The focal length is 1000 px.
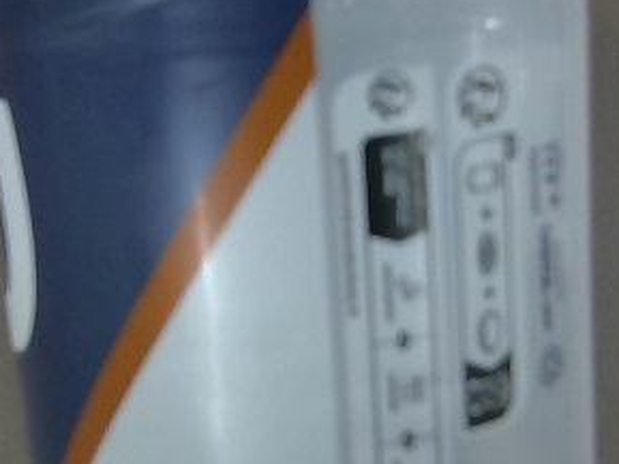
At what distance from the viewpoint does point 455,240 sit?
97 millimetres

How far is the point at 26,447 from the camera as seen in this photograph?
167 mm

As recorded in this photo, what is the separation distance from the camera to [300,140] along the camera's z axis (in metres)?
0.093

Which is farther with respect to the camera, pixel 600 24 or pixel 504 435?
pixel 600 24

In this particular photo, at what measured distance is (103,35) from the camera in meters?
0.093

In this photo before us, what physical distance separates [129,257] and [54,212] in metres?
0.010

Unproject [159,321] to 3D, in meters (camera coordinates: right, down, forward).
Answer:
(-0.015, 0.009, 0.097)

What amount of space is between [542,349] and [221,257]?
0.035 meters

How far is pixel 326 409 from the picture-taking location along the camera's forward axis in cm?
9.8

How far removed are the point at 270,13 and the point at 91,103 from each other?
2.0 cm

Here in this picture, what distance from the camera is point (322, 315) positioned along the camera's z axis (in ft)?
0.314

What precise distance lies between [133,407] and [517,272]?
0.134 feet

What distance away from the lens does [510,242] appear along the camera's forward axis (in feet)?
0.327

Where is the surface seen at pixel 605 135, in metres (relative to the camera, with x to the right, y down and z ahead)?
(0.048, -0.016, 0.168)

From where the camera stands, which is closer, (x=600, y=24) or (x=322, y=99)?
(x=322, y=99)

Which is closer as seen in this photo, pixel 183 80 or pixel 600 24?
pixel 183 80

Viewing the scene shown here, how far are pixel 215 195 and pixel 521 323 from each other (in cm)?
3.4

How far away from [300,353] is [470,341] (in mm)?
17

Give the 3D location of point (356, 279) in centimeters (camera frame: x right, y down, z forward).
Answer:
(0.4, 0.4, 9.6)

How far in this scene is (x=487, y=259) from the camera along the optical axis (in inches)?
3.88

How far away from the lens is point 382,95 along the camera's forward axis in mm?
93
